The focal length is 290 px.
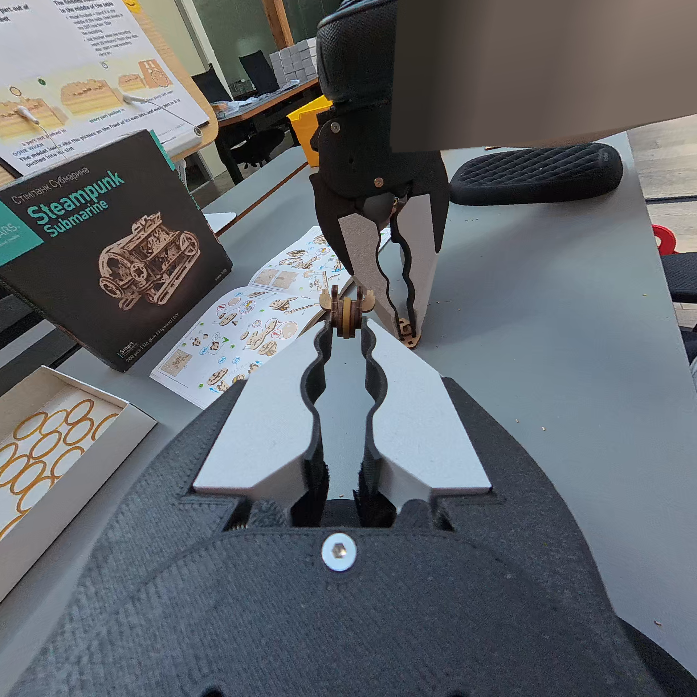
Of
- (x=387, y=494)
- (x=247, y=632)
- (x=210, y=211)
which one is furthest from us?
(x=210, y=211)

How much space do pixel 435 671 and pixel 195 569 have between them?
0.126 ft

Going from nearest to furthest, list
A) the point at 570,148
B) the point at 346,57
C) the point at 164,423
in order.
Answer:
the point at 346,57, the point at 164,423, the point at 570,148

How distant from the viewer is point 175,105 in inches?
17.93

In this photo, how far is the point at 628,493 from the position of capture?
145 mm

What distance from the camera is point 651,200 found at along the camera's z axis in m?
1.475

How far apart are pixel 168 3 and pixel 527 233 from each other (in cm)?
599.3

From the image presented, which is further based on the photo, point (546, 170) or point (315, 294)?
point (546, 170)

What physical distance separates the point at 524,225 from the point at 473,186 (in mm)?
92

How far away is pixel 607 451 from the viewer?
15.9cm

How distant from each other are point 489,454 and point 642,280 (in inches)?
10.40

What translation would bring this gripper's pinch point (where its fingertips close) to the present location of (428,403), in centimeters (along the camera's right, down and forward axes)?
(2.4, 3.0, -6.8)

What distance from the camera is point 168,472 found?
6.7 cm

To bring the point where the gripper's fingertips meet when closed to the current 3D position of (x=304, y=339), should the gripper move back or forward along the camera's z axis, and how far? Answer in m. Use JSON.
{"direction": "back", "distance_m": 0.036}

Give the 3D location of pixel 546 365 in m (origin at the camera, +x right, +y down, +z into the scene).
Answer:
(0.137, 0.012, 0.201)

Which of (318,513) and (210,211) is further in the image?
(210,211)

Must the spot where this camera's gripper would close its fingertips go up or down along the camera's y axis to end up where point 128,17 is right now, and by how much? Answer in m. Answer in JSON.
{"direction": "up", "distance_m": 0.458}

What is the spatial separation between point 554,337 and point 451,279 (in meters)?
0.107

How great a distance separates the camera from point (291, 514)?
173 mm

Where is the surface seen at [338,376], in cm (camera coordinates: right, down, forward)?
(-0.8, 2.3, 24.1)

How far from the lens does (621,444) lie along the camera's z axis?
0.159 meters

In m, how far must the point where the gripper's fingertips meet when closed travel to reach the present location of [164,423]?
0.204

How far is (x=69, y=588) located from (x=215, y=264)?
0.337m

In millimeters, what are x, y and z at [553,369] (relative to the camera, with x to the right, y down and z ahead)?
(139, 14, 198)

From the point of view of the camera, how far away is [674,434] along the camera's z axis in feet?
0.513

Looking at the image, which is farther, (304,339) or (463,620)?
(304,339)

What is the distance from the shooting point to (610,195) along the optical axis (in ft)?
1.035
